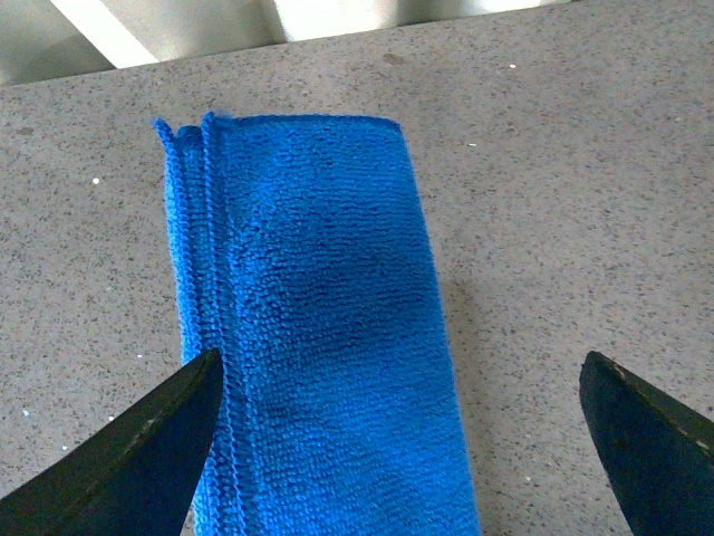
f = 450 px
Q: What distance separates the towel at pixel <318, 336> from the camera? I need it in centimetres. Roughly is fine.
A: 13 centimetres
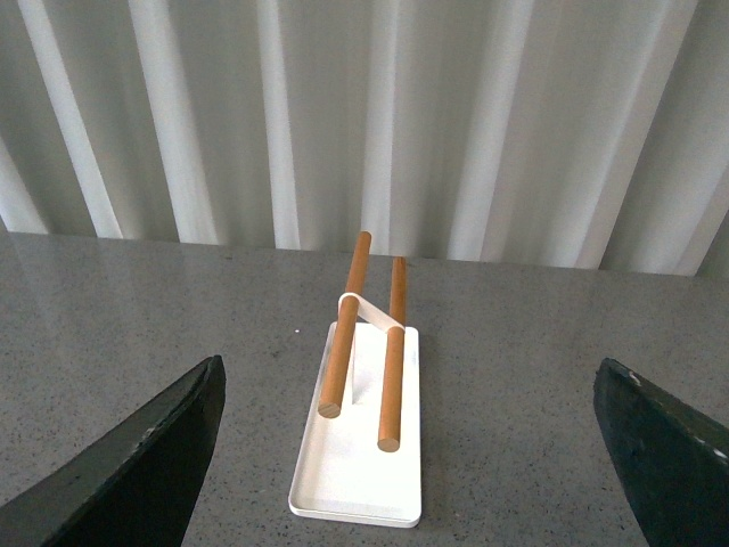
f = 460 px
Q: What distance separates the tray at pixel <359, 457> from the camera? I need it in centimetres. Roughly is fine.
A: 40 centimetres
